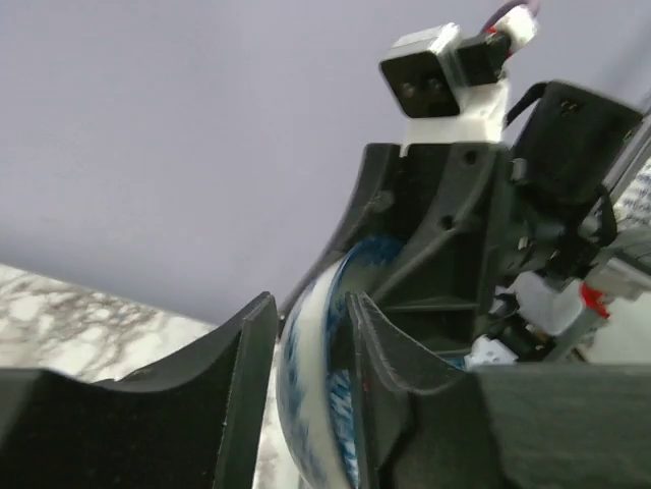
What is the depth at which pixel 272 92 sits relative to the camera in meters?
0.54

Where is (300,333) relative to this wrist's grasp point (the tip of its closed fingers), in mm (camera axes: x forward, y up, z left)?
(14, -16, 5)

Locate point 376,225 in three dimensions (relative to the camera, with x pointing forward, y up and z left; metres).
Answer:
(0.215, 0.013, -0.026)

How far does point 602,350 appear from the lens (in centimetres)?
248.9

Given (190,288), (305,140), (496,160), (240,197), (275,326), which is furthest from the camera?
(190,288)

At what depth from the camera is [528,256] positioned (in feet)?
0.82

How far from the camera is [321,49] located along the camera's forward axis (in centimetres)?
51.0

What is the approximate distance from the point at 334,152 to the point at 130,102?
292 millimetres

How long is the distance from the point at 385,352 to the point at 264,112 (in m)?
0.52

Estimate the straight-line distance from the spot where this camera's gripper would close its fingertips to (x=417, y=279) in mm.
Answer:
56

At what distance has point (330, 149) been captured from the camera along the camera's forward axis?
571 mm

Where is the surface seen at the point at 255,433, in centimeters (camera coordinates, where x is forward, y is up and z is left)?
(11.7, -5.4, 2.2)

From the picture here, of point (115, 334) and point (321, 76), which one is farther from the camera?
point (115, 334)

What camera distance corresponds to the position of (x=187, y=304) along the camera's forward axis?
0.70 m

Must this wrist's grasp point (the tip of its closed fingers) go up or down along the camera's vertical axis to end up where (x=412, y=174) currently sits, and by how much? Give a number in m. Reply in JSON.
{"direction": "up", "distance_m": 0.060}

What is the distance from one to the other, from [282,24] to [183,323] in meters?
0.47

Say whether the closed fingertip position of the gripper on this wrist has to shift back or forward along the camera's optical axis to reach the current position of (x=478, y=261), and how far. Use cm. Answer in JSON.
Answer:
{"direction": "forward", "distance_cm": 3.8}

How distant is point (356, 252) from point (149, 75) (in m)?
0.48

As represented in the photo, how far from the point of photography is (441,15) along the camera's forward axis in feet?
1.61

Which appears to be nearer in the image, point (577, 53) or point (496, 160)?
point (496, 160)

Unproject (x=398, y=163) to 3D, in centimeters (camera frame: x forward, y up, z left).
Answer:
(22.5, 4.9, -3.9)

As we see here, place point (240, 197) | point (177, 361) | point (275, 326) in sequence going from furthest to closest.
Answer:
point (240, 197) → point (275, 326) → point (177, 361)

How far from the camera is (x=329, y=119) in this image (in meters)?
0.55

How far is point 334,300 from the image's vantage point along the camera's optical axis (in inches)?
6.77

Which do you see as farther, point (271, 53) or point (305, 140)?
point (305, 140)

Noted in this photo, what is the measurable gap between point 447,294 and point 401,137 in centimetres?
41.2

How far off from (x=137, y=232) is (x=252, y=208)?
0.20m
